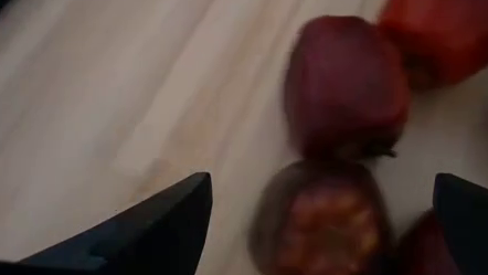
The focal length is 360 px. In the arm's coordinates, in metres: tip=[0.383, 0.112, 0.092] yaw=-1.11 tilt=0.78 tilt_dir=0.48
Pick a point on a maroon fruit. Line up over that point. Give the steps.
Maroon fruit: pixel (320, 232)
Where the gripper would land: (325, 209)
Gap right in the picture ≈ -0.003 m
Gap up in the picture ≈ -0.008 m
Picture right, in the arm's axes = (cos(yaw), sin(yaw)) = (cos(-1.11), sin(-1.11)) = (0.445, -0.896)
Picture up, in the arm's axes = (-sin(yaw), cos(yaw)) = (0.896, 0.445)
Move = gap right · picture right + gap up · picture up = -0.003 · (0.445, -0.896) + (-0.008) · (0.896, 0.445) = (-0.009, -0.001) m
Target = tip + move = (0.383, 0.112) + (-0.009, -0.001) = (0.374, 0.111) m
Distance to move = √((-0.009)² + (-0.001)²) = 0.009 m
Lined up to begin with (within 0.02 m)? 0.009 < 0.02, so yes
